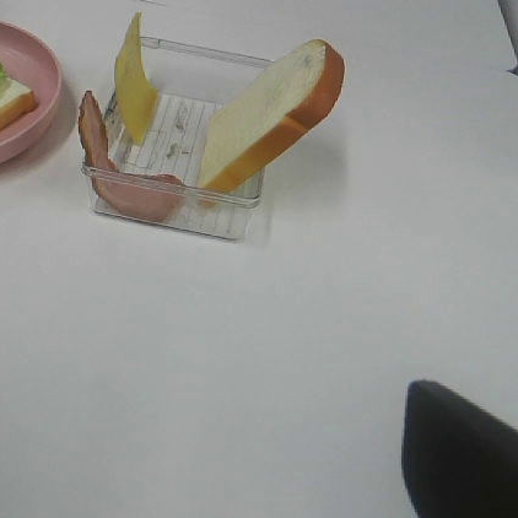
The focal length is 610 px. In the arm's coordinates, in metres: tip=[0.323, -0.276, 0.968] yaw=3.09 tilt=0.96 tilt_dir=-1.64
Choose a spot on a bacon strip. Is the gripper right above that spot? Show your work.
Bacon strip: pixel (154, 205)
Going straight down, the gripper lands: below the picture
Error right in the picture ≈ -0.009 m
Error up in the picture ≈ 0.261 m
Picture right, in the arm's axes = (cos(yaw), sin(yaw)) = (cos(3.09), sin(3.09)) = (-0.999, 0.052)
Picture up, in the arm's axes = (-sin(yaw), cos(yaw)) = (-0.052, -0.999)
Move = error right · picture right + error up · picture up = -0.009 · (-0.999, 0.052) + 0.261 · (-0.052, -0.999) = (-0.005, -0.261) m
Goal = tip + move = (0.323, -0.276) + (-0.005, -0.261) = (0.318, -0.537) m
Length of the move = √((-0.005)² + (-0.261)²) = 0.261 m
Lined up (within 0.02 m)? 0.261 ≥ 0.02, so no
